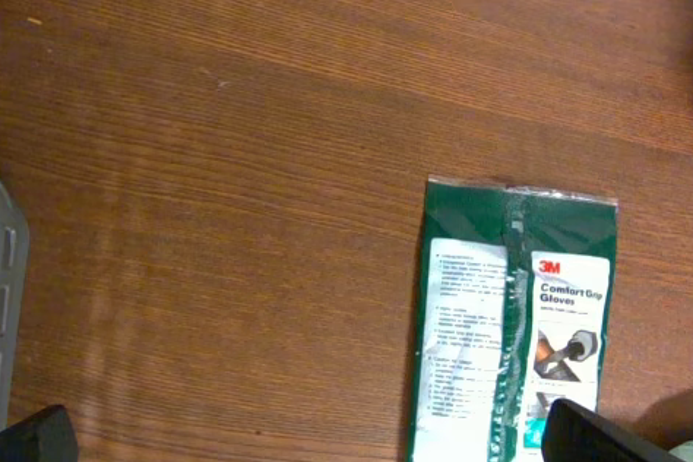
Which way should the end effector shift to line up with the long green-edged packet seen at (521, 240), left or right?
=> right
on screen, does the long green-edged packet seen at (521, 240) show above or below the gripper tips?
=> above
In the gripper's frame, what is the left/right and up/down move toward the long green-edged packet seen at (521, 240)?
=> 144 millimeters right and 58 millimeters down
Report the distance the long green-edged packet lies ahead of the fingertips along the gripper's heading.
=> approx. 229 millimeters
